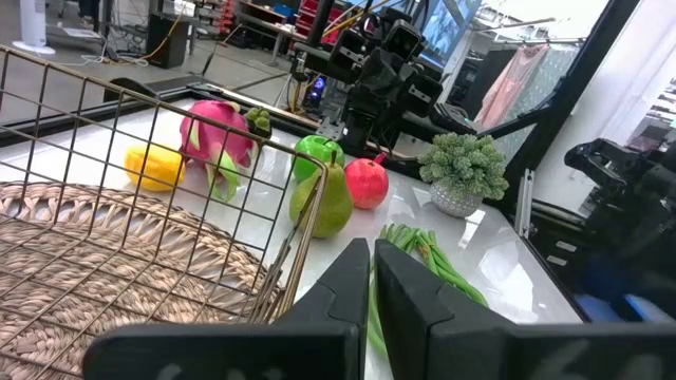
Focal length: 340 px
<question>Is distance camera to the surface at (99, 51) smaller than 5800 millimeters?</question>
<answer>yes</answer>
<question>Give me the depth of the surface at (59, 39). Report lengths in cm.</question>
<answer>around 266.1 centimeters</answer>
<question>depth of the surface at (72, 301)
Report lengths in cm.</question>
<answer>around 21.5 centimeters</answer>
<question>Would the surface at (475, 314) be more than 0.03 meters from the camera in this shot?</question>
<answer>yes</answer>
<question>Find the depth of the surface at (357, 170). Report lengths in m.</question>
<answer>around 0.494 meters</answer>
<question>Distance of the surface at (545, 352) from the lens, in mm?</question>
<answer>around 35 millimeters</answer>
